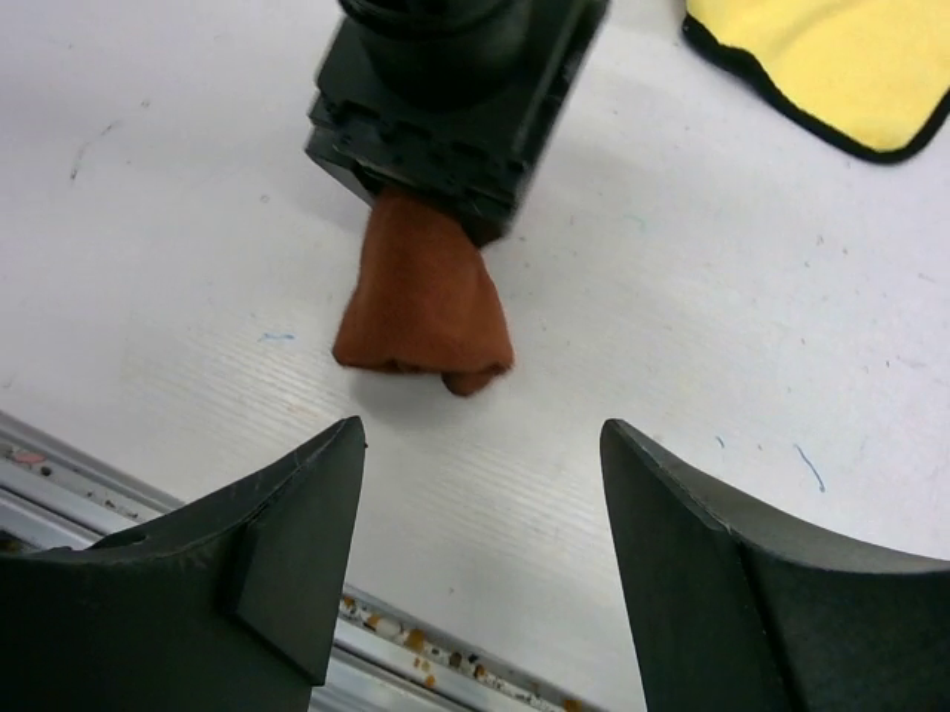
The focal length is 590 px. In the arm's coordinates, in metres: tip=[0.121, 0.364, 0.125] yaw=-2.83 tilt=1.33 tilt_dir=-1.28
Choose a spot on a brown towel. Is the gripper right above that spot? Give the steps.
Brown towel: pixel (423, 312)
Spot straight below the gripper: (466, 520)
Offset right in the picture ≈ -0.019 m
Offset up in the picture ≈ 0.064 m
Picture right, in the arm's axes = (cos(yaw), sin(yaw)) = (cos(-2.83), sin(-2.83)) = (-0.952, -0.307)
Picture up, in the arm's axes = (-sin(yaw), cos(yaw)) = (0.307, -0.952)
Move = offset right · picture right + offset up · picture up = -0.019 · (-0.952, -0.307) + 0.064 · (0.307, -0.952) = (0.038, -0.055) m
Goal = tip + move = (0.121, 0.364) + (0.038, -0.055) = (0.159, 0.309) m
Length of the move = √(0.038² + (-0.055)²) = 0.067 m
Lined up (within 0.02 m)? 0.067 ≥ 0.02, so no
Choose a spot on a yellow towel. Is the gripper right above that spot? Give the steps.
Yellow towel: pixel (855, 70)
Spot straight below the gripper: (466, 520)
Offset right in the picture ≈ 0.252 m
Offset up in the picture ≈ 0.292 m
Picture right, in the arm's axes = (cos(yaw), sin(yaw)) = (cos(-2.83), sin(-2.83)) = (-0.952, -0.307)
Picture up, in the arm's axes = (-sin(yaw), cos(yaw)) = (0.307, -0.952)
Move = offset right · picture right + offset up · picture up = 0.252 · (-0.952, -0.307) + 0.292 · (0.307, -0.952) = (-0.150, -0.355) m
Goal = tip + move = (0.121, 0.364) + (-0.150, -0.355) = (-0.029, 0.009) m
Length of the move = √((-0.150)² + (-0.355)²) = 0.385 m
Lined up (within 0.02 m)? 0.385 ≥ 0.02, so no
